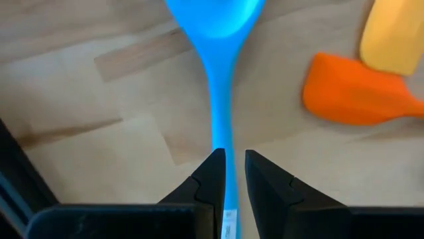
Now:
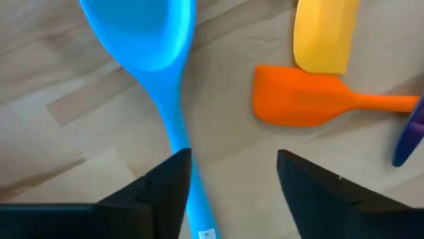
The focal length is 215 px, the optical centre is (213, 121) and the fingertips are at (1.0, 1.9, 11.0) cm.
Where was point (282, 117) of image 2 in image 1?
[331, 112]
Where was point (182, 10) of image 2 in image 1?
out of view
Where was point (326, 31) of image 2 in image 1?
[404, 27]
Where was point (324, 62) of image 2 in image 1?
[392, 61]
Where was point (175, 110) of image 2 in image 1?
[224, 83]
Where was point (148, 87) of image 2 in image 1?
[203, 55]
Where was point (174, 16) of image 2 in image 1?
out of view
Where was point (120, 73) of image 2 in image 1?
[174, 36]
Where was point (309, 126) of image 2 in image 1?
[356, 125]
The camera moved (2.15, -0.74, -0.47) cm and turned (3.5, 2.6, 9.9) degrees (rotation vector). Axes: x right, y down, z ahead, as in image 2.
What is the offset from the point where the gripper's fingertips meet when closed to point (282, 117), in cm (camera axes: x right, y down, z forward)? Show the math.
Same point in image 1: (331, 112)
Lens distortion: small
With the camera's turn undone = (331, 112) rotated by (-3.5, -2.6, -9.9) degrees = (316, 106)
Parallax in x = 316 - 282 = 34 px
Pixels from centre = 316 - 213 = 103 px
Depth = (focal length · move right - pixels from centre · move ahead) / parallax = (215 · 2.15 - 103 · (-0.47)) / 34 = (462.25 - (-48.41)) / 34 = 510.66 / 34 = 15.0 cm
Right of the camera = (x - centre x) · depth / focal length = (282 - 213) · 15.0 / 215 = 4.8 cm
Down from the camera = (y - centre y) · depth / focal length = (117 - 121) · 15.0 / 215 = -0.3 cm
Offset = (right, down, depth) - fingertips = (4.8, -0.3, 15.0) - (1.0, 1.9, 11.0) = (3.8, -2.2, 4.0) cm
If I closed now, would that point be between the fingertips? no
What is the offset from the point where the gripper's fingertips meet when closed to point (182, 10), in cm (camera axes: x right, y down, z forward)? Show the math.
Same point in image 1: out of view, so can't triangulate
Depth by eye ≈ 11.4 cm
Right of the camera = (x - centre x) · depth / focal length = (182 - 213) · 11.4 / 215 = -1.6 cm
Down from the camera = (y - centre y) · depth / focal length = (10 - 121) · 11.4 / 215 = -5.9 cm
Offset = (right, down, depth) - fingertips = (-1.6, -5.9, 11.4) - (1.0, 1.9, 11.0) = (-2.6, -7.8, 0.4) cm
If I closed now, would that point be between the fingertips? no
